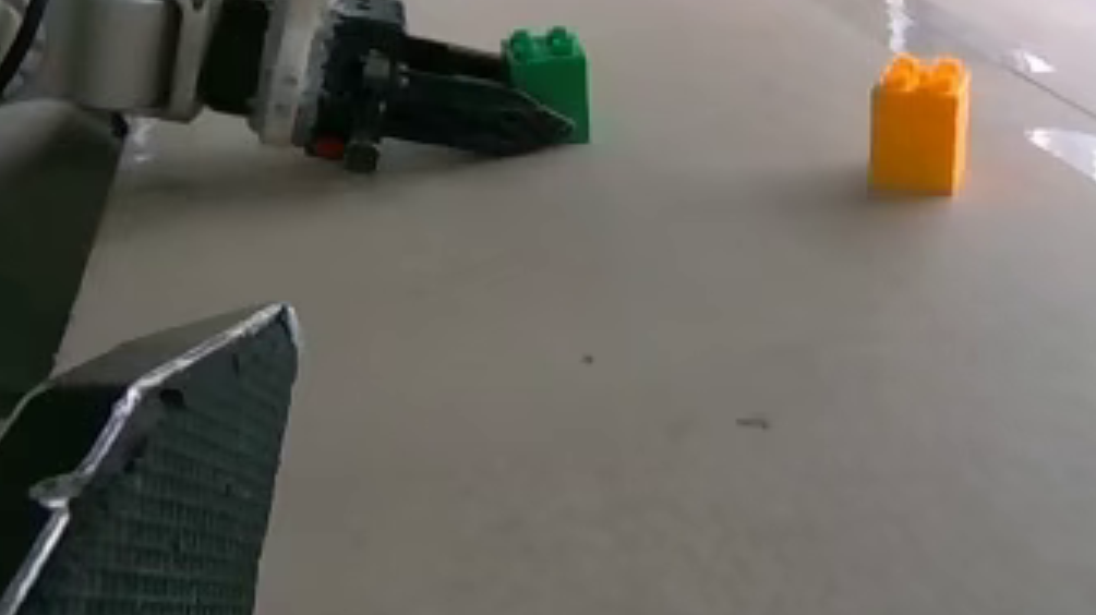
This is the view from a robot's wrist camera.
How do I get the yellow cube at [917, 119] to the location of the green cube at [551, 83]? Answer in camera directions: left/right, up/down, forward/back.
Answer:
left 12.8 cm / up 1.8 cm / forward 6.8 cm
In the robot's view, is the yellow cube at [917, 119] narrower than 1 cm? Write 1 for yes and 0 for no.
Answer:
0
